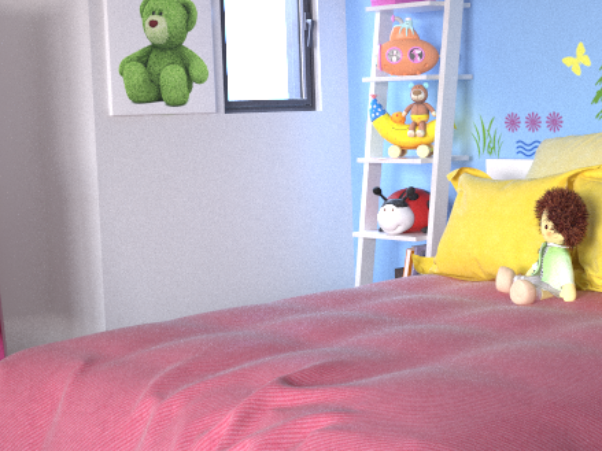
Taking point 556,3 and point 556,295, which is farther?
point 556,3

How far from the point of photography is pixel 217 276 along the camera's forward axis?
4705mm

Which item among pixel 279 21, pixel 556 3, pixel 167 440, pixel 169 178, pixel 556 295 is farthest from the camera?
pixel 279 21

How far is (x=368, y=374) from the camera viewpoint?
257cm

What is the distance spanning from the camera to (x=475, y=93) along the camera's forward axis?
457 cm

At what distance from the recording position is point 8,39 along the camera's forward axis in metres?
4.51

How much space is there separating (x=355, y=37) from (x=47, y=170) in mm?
1362

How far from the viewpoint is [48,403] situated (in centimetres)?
288

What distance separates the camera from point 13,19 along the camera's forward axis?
4.51 m

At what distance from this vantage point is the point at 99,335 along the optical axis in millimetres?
3169

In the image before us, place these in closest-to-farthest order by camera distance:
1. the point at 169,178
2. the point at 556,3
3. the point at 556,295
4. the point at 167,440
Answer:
the point at 167,440 → the point at 556,295 → the point at 556,3 → the point at 169,178

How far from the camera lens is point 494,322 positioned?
3.01 metres

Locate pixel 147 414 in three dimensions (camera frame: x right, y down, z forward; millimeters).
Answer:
(-319, 398, 2611)

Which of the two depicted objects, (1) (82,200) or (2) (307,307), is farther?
(1) (82,200)

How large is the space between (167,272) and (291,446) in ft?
7.75

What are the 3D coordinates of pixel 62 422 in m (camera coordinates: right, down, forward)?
(-0.52, 0.44, 2.78)

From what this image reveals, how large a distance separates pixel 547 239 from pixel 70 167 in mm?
1899

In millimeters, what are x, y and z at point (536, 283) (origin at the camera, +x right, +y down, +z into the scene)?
(661, 162, 3362)

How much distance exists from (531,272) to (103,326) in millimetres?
1656

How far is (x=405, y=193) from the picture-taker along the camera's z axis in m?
4.55

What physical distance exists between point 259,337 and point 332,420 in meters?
0.71

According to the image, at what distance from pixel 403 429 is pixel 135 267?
2410mm

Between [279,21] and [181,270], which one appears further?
[279,21]
